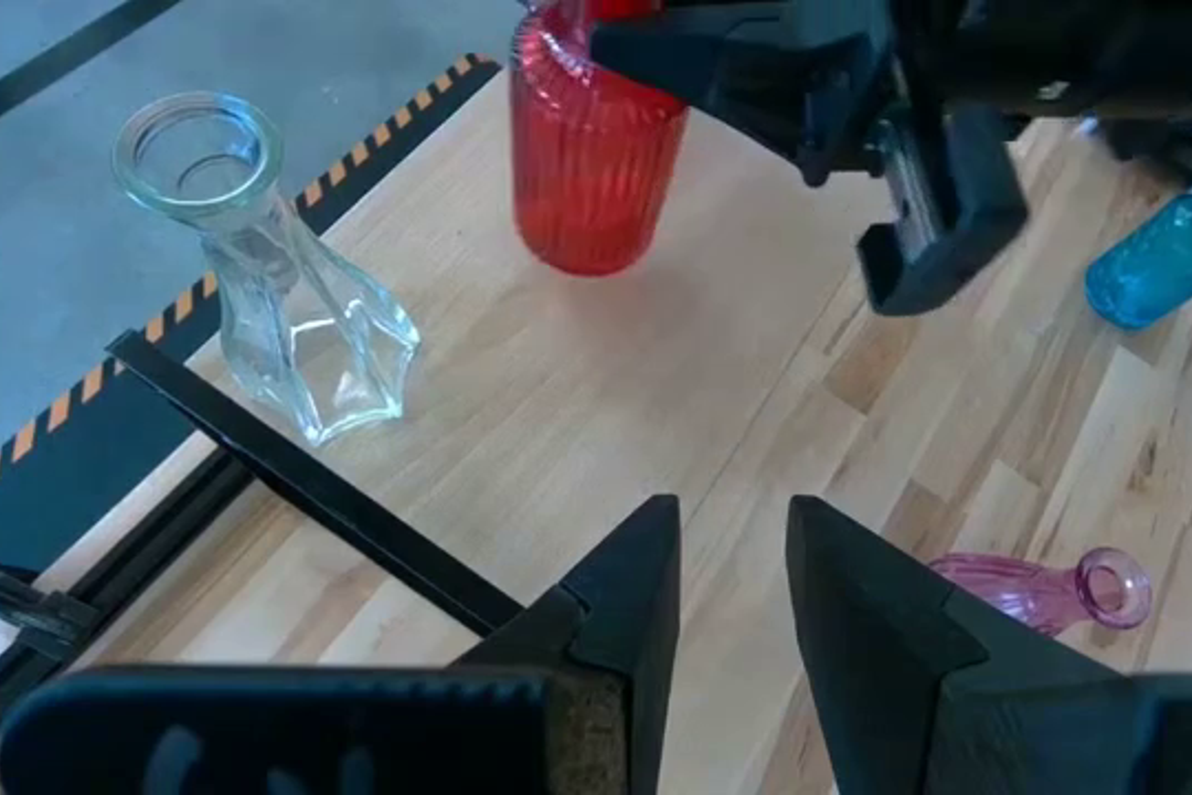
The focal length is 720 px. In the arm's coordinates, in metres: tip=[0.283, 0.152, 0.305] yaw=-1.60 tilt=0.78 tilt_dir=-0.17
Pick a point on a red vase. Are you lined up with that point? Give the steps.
Red vase: at (597, 124)
Where the gripper would land, going straight down: (620, 671)
Offset right in the image ~ -0.027 m
Offset up in the image ~ 0.140 m
Image right, in the arm's axes = (cos(yaw), sin(yaw)) = (cos(-1.60), sin(-1.60)) = (-0.029, -1.000)
Image up, in the arm's axes = (-sin(yaw), cos(yaw)) = (1.000, -0.029)
Move = offset right * image right + offset up * image up = -0.027 * (-0.029, -1.000) + 0.140 * (1.000, -0.029) = (0.141, 0.023) m
New position = tip + move = (0.283, 0.152) + (0.141, 0.023) = (0.424, 0.175) m
Distance to move = sqrt(0.141**2 + 0.023**2) = 0.143 m
Lined up (within 0.02 m)? 0.143 >= 0.02, so no
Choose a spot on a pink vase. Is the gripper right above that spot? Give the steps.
Pink vase: at (1098, 592)
Where the gripper would land, going straight down: (620, 671)
Offset right in the image ~ 0.195 m
Offset up in the image ~ 0.023 m
Image right, in the arm's axes = (cos(yaw), sin(yaw)) = (cos(-1.60), sin(-1.60)) = (-0.029, -1.000)
Image up, in the arm's axes = (-sin(yaw), cos(yaw)) = (1.000, -0.029)
Move = offset right * image right + offset up * image up = 0.195 * (-0.029, -1.000) + 0.023 * (1.000, -0.029) = (0.017, -0.196) m
New position = tip + move = (0.283, 0.152) + (0.017, -0.196) = (0.300, -0.044) m
Distance to move = sqrt(0.017**2 + (-0.196)**2) = 0.197 m
Lined up (within 0.02 m)? 0.197 >= 0.02, so no
